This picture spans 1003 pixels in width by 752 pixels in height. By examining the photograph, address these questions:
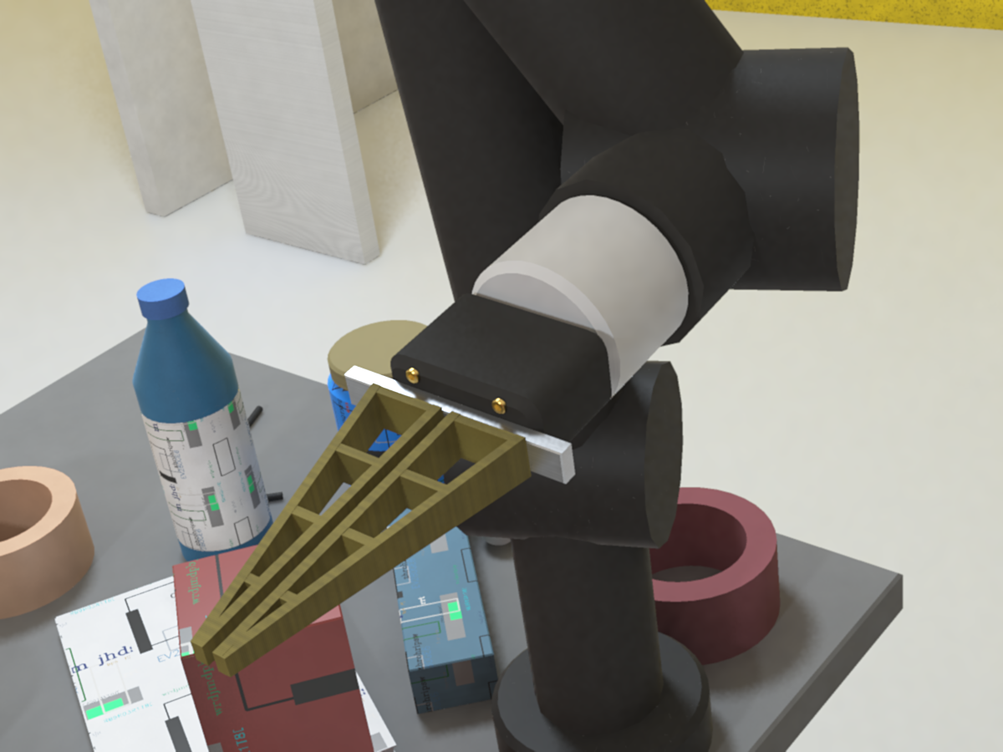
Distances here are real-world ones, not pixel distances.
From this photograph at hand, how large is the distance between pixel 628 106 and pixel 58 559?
0.628m

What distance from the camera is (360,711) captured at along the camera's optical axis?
0.715 meters

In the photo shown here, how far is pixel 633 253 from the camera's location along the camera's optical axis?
53.1 centimetres

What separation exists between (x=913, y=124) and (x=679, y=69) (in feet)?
8.767

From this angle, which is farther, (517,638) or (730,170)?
(517,638)

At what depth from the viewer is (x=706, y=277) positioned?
1.798ft

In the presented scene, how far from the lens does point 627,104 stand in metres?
0.569

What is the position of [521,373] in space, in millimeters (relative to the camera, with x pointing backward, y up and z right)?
(-500, 1, 6)

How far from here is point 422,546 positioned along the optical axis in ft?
1.553

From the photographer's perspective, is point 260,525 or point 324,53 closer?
point 260,525

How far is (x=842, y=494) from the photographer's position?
2123 millimetres

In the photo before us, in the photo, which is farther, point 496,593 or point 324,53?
point 324,53

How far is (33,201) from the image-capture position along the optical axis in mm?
3358

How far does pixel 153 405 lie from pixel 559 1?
1.732 feet

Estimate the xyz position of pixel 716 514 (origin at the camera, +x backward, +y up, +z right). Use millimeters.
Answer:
(-974, -84, 130)

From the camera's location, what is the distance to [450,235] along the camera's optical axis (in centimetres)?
67.2

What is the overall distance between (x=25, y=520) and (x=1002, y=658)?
3.796ft
